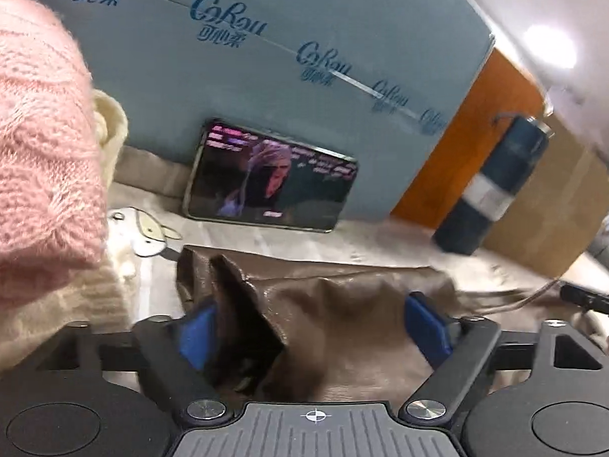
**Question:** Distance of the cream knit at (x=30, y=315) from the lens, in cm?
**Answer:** 8.6cm

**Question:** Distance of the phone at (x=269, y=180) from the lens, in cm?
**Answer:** 28.8cm

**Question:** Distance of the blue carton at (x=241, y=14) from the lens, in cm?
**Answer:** 21.0cm

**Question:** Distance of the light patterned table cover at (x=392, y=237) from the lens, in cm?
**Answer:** 43.0cm

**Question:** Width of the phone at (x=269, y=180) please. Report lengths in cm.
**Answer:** 7.4cm

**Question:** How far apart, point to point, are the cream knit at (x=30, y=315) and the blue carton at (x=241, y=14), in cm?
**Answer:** 20.4cm

